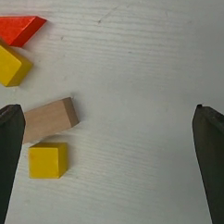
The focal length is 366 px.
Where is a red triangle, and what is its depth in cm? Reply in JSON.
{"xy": [14, 30], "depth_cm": 29.6}
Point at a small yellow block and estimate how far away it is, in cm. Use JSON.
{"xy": [46, 159], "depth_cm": 28.9}
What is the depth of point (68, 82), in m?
0.31
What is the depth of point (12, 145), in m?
0.13
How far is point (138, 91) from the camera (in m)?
0.30
